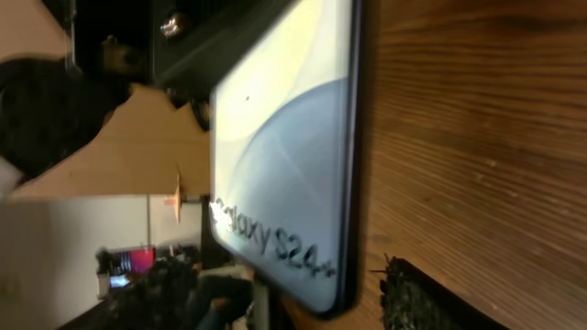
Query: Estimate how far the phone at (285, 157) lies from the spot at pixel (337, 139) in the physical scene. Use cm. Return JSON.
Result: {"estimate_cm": 1.9}
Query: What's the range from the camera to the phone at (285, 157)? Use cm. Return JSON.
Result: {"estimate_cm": 8.1}
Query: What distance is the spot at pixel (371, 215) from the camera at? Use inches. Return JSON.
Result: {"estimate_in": 10.2}
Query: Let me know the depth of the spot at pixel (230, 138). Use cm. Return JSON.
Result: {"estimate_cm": 10.7}
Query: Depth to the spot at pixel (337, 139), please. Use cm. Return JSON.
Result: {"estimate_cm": 6.6}
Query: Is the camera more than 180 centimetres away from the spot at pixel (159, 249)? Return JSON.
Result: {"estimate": true}
